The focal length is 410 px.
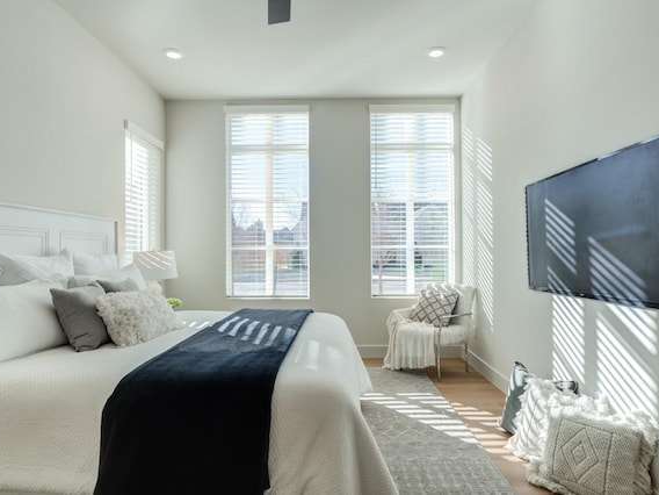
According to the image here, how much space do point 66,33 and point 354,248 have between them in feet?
10.7

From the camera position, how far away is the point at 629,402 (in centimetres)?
206

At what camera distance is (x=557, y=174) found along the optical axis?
267cm

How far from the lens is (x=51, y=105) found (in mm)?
2932

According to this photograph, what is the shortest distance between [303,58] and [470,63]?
1611 millimetres

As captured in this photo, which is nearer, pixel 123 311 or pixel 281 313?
pixel 123 311

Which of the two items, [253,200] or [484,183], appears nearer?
[484,183]

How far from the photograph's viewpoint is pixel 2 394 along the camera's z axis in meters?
1.60

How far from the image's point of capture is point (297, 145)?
4817 mm

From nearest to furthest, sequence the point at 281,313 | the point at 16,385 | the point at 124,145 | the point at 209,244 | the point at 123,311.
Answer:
the point at 16,385 < the point at 123,311 < the point at 281,313 < the point at 124,145 < the point at 209,244

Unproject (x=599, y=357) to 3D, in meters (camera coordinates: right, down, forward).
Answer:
(1.54, 0.63, 2.30)

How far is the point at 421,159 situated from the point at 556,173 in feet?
7.31

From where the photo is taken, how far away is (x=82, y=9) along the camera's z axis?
304 cm

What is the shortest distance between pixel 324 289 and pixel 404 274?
3.17ft

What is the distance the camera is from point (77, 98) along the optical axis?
3206mm

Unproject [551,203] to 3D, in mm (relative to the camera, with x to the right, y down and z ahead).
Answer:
(1512, -295, 2740)

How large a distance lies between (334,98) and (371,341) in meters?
2.88

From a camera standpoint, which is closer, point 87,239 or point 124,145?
point 87,239

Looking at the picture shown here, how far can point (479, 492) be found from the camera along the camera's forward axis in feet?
6.81

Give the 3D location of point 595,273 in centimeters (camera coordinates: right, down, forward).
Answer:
(150, 15, 227)

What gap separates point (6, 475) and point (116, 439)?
50cm

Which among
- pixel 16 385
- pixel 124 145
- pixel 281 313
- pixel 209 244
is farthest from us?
pixel 209 244

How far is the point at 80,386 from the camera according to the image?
63.7 inches
